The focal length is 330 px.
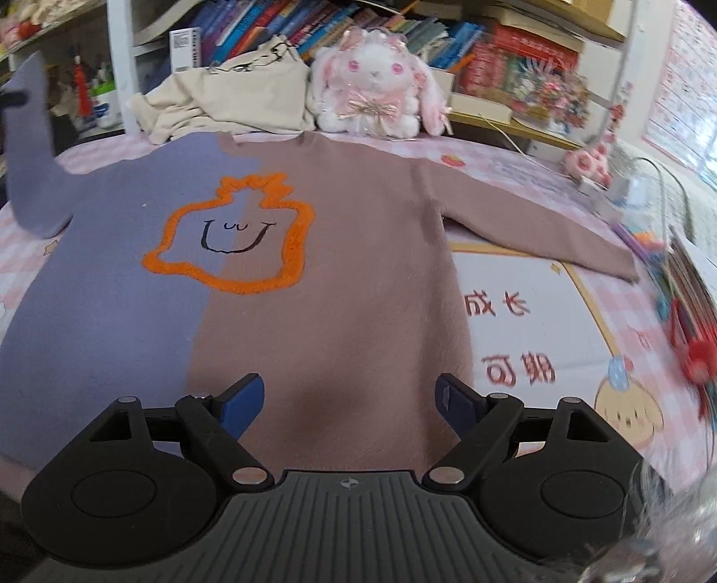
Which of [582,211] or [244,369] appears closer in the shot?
[244,369]

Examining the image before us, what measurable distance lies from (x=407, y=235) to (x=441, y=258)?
41 millimetres

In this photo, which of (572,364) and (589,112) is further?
(589,112)

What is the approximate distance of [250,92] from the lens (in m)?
0.428

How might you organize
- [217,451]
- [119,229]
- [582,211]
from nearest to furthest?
[217,451] < [119,229] < [582,211]

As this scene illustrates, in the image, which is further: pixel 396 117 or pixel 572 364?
pixel 396 117

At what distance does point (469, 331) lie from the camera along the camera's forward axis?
0.228 m

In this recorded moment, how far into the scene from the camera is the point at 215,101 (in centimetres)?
42.2

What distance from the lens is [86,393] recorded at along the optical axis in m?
0.157

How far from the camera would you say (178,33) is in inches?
14.20

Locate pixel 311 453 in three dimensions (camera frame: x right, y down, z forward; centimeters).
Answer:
(-1.8, 7.9, 15.7)

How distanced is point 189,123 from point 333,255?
1.223 ft

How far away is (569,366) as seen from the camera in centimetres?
21.0

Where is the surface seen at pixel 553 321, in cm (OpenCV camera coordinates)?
(17.1, 1.9, 23.9)

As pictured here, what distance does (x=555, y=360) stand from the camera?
0.213 metres

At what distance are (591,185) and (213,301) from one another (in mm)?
564

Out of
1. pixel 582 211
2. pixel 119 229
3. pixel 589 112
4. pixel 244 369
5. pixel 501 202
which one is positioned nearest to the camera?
pixel 244 369

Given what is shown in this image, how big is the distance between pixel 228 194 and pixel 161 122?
264 mm

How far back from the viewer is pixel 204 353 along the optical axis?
189mm

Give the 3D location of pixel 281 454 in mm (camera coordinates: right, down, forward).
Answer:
(-33, 79, 155)

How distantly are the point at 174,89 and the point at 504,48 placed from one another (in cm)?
57.4

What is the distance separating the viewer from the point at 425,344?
0.207 metres

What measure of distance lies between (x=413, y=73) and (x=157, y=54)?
1.609ft
